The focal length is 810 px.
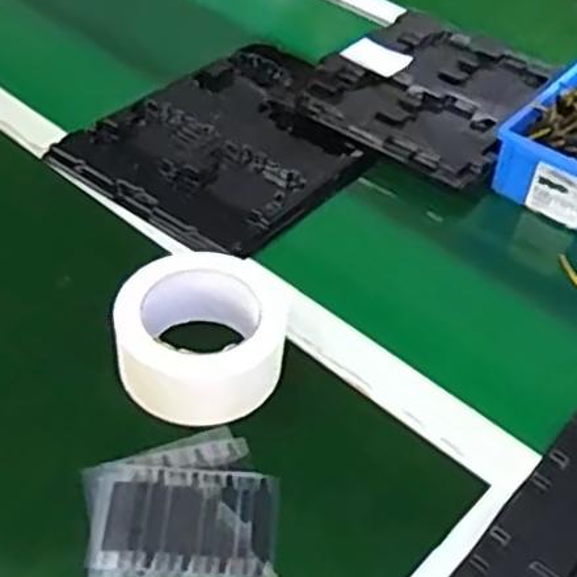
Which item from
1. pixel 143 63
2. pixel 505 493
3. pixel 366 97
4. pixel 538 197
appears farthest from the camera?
pixel 143 63

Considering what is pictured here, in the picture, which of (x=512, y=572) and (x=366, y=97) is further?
(x=366, y=97)

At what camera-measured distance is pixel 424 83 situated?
858mm

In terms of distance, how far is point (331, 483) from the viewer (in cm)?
50.8

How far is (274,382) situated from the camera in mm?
551

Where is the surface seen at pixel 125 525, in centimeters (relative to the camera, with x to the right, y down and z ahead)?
(-9.8, 14.1, 47.9)

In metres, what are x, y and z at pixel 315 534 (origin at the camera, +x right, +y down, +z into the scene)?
(0.016, 0.148, 0.484)

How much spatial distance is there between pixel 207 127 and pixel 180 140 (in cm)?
3.5

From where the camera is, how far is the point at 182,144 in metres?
0.74

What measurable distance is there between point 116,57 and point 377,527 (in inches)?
48.86

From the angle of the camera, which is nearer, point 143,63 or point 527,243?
point 527,243

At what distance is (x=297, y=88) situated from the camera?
813mm

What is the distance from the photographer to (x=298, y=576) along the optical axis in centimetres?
46.5

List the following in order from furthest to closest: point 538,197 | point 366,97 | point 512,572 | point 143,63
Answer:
point 143,63 > point 366,97 > point 538,197 > point 512,572

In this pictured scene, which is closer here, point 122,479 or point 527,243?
point 122,479

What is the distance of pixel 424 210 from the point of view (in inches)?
29.70

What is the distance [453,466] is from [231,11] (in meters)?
1.17

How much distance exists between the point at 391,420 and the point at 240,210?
0.24 metres

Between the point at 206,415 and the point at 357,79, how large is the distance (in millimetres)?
440

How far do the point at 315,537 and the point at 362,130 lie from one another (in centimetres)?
41.2

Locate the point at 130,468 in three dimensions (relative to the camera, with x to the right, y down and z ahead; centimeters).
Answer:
(-10.0, 11.4, 50.7)

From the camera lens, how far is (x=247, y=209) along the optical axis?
2.271 feet

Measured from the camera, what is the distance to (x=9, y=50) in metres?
1.42
